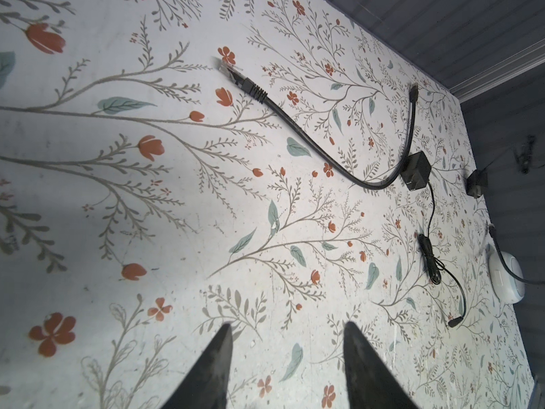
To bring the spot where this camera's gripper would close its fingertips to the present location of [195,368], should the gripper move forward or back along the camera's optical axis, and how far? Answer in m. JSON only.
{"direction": "back", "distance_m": 0.022}

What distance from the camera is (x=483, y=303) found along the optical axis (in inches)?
17.08

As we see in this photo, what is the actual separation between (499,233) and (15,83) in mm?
890

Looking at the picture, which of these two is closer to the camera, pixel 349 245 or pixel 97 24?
pixel 97 24

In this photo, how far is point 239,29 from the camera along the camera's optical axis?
0.222 m

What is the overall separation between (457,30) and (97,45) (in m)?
0.617

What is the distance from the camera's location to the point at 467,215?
1.581 ft

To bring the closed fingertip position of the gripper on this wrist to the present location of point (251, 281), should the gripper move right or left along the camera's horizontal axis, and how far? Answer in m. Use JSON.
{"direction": "left", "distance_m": 0.021}

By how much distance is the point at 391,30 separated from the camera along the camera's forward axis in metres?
0.433

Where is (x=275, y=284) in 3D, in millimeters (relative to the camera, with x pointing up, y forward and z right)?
(-61, 189, 3)

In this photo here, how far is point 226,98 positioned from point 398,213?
269 millimetres

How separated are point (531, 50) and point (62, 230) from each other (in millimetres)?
908

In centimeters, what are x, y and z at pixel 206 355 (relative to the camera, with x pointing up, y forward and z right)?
(-4.6, 7.6, -2.1)

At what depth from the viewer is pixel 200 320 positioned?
0.153m

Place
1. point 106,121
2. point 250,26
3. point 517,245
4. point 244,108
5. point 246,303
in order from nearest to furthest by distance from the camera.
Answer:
point 106,121 → point 246,303 → point 244,108 → point 250,26 → point 517,245

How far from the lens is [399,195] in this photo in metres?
0.330

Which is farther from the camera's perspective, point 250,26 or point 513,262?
point 513,262

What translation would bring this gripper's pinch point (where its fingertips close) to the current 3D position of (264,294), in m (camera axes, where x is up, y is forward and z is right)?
(-0.015, 0.088, -0.011)

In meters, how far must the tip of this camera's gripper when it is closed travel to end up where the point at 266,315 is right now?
0.091

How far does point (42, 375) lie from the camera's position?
114 millimetres

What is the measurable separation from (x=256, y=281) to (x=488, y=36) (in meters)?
0.689

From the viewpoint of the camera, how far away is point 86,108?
14.3 centimetres

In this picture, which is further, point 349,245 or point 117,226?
point 349,245

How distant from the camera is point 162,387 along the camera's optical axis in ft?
0.447

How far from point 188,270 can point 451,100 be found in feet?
2.422

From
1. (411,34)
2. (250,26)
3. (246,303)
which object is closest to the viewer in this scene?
(246,303)

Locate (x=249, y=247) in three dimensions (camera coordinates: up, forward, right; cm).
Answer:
(-3.2, 18.3, -1.7)
